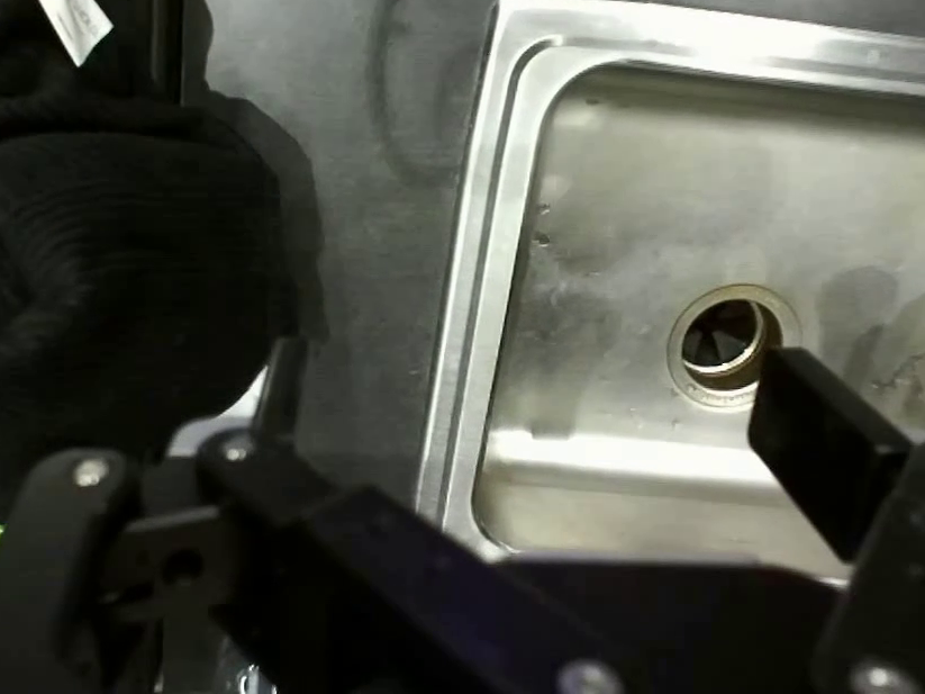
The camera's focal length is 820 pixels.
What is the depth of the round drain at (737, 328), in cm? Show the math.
True size ≈ 11.5 cm
Opposite edges: (688, 395), (766, 290)
Size in pixels = sqrt((766 - 688)^2 + (395 - 290)^2) = 131 px
Depth = focal length * true size / size in pixels = 820 * 11.5 / 131 = 72.0 cm
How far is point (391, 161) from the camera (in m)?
0.526
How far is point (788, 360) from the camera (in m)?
0.151
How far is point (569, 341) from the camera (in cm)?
71.1
